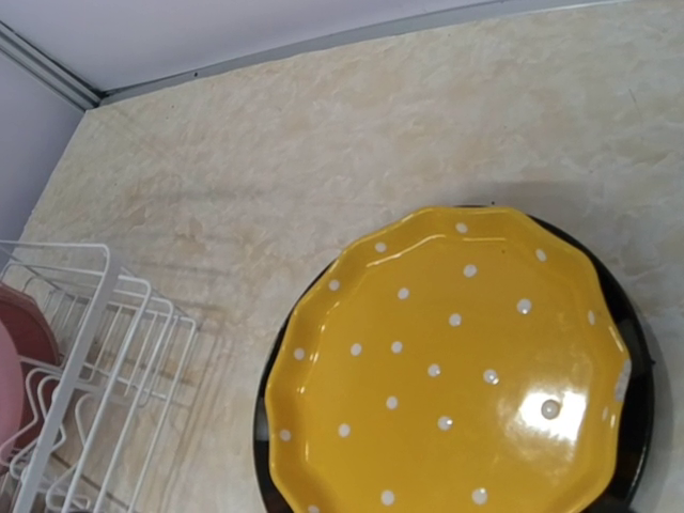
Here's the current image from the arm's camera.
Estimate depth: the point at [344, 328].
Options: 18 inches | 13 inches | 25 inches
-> 13 inches
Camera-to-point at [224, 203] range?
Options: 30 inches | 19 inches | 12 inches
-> 19 inches
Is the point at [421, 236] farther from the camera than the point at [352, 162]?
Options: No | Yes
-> No
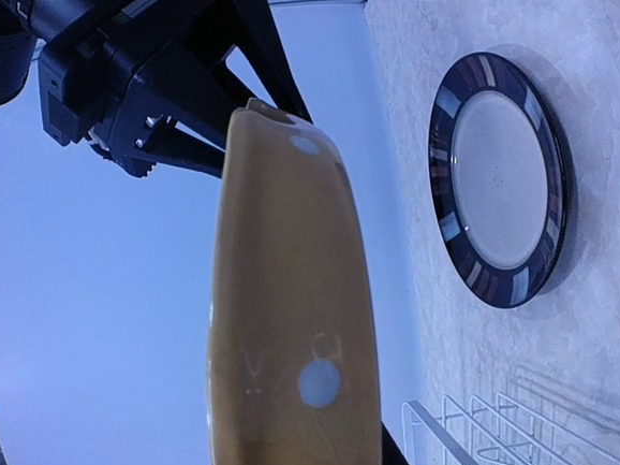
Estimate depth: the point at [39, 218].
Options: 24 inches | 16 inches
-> 24 inches
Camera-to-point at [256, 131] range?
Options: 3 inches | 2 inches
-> 3 inches
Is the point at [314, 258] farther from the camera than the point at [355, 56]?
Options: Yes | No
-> No
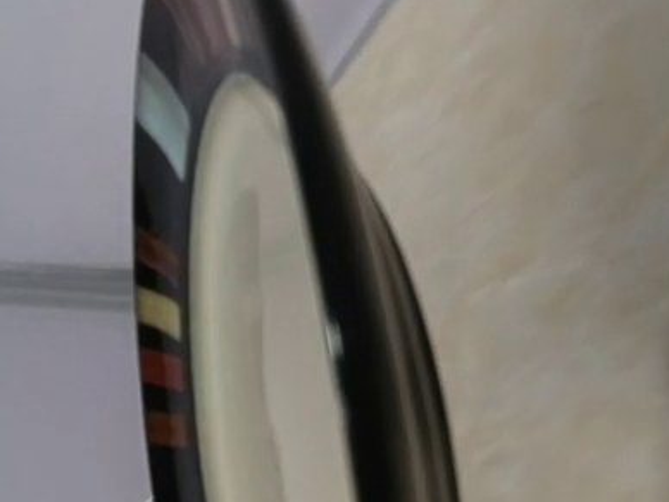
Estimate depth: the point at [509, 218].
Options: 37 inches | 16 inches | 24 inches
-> 16 inches
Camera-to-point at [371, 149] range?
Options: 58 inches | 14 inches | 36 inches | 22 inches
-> 22 inches
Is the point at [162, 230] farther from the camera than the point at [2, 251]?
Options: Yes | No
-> No
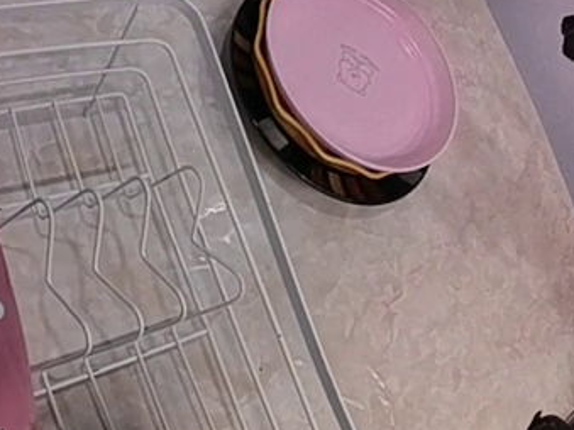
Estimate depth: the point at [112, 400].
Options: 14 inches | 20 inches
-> 14 inches
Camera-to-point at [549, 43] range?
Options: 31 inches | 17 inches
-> 31 inches
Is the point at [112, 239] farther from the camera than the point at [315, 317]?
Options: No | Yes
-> No
